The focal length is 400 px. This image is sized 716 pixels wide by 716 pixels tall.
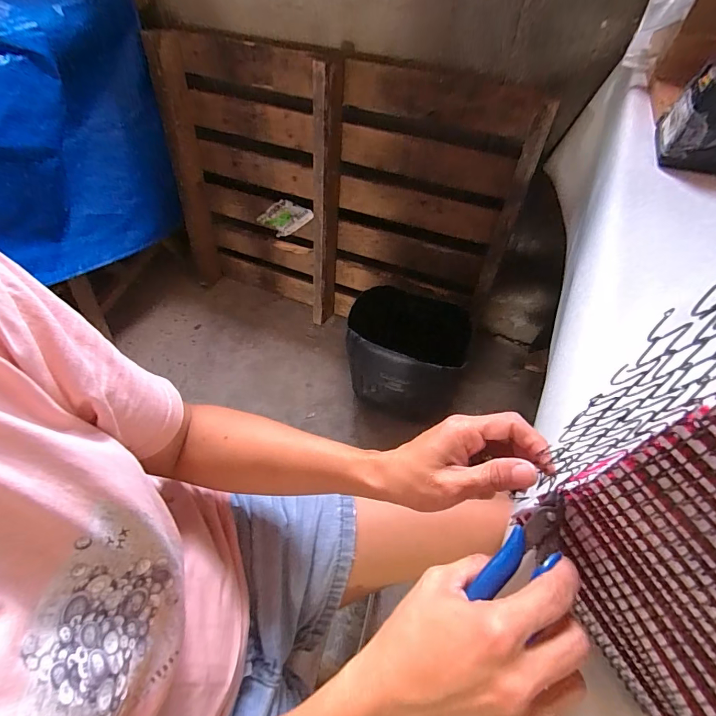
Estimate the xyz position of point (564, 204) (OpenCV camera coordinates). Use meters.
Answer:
(0.405, -0.301, 0.775)

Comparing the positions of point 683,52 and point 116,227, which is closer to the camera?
point 683,52

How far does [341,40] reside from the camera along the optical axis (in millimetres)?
915

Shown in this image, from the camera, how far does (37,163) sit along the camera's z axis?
0.826m

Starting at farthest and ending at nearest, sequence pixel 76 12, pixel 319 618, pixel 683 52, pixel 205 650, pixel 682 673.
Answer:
pixel 76 12 → pixel 683 52 → pixel 319 618 → pixel 205 650 → pixel 682 673

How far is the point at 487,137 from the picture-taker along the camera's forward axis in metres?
0.875

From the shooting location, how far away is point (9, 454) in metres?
0.192

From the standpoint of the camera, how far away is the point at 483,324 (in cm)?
128.7

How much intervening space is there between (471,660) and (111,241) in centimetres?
122.4

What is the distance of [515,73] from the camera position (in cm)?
79.1

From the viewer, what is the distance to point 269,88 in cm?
103.1

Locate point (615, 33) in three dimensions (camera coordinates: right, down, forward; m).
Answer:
(0.439, -0.554, 0.675)

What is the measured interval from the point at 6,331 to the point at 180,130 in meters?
1.190

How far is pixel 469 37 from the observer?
0.787 metres

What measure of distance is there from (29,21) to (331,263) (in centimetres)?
80.4

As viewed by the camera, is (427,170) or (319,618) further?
(427,170)

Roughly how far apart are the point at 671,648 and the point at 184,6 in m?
1.442

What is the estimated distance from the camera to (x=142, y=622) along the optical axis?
0.258 meters

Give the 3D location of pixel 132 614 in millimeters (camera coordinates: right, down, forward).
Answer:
(-144, 164, 253)

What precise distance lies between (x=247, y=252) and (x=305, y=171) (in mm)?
389

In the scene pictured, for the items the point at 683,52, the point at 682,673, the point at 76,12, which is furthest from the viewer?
the point at 76,12

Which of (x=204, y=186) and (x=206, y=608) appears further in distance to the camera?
(x=204, y=186)

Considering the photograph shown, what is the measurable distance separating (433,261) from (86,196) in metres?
0.907
